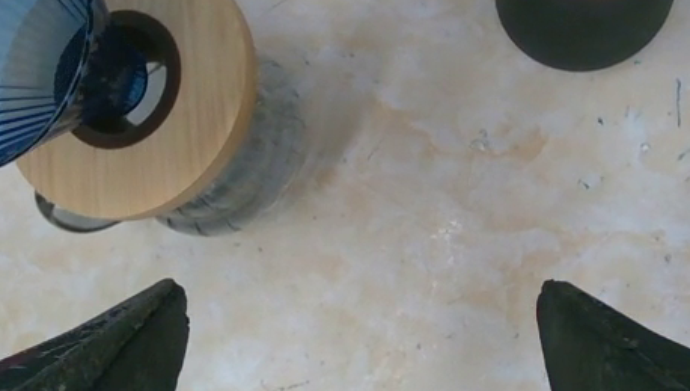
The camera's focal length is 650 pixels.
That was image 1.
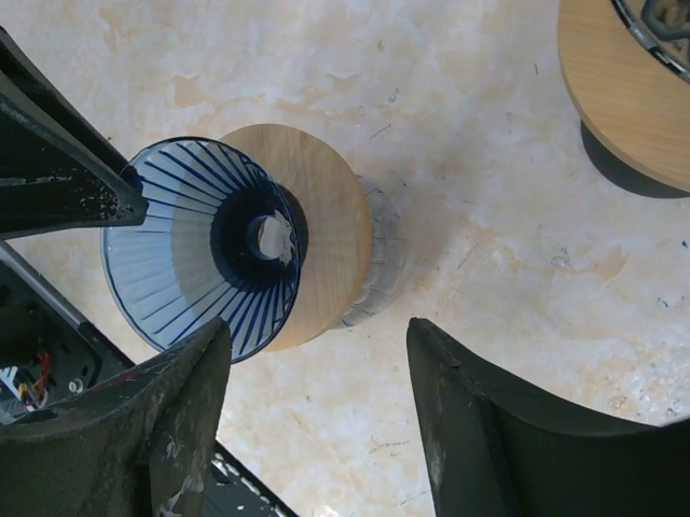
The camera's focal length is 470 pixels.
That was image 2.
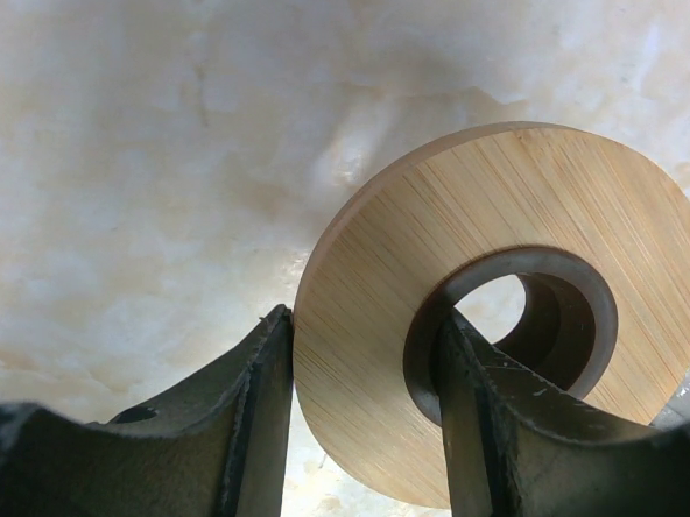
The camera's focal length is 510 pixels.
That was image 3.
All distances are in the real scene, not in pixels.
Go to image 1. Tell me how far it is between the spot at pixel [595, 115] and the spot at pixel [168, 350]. roughly 266 millimeters
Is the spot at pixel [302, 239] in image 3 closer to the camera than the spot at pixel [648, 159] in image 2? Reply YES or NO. NO
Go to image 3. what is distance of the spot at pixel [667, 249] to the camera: roughly 129 millimeters
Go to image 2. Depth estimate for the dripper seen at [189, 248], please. roughly 232 millimeters
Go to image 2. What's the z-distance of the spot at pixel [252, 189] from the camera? roughly 232 millimeters
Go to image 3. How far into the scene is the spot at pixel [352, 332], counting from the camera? roughly 128 millimeters
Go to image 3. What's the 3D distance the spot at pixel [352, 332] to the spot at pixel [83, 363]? roughly 132 millimeters
